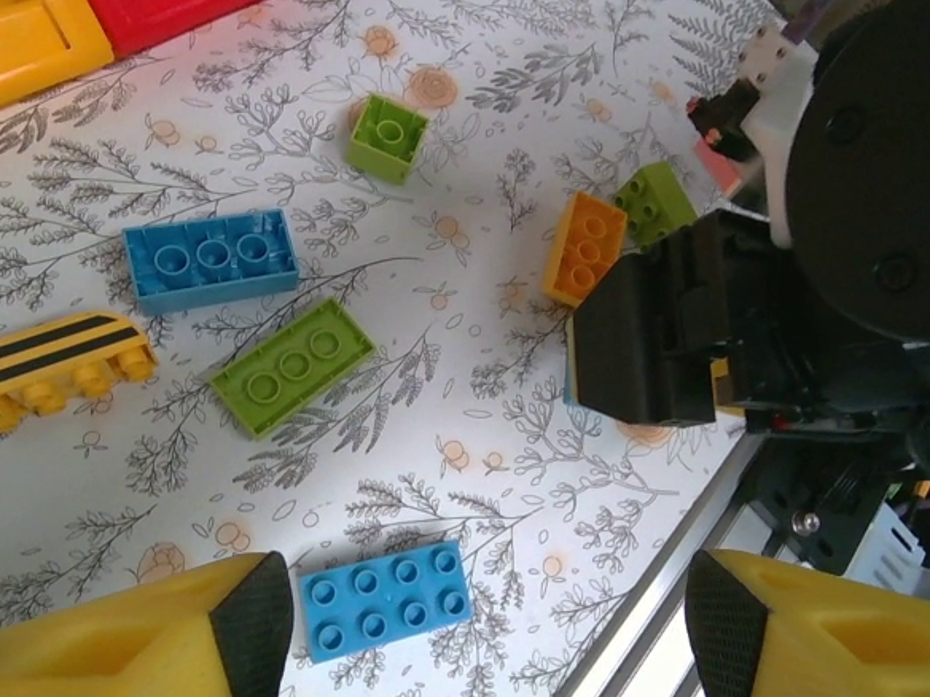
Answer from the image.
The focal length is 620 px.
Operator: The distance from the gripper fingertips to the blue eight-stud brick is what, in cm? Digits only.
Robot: 16.1
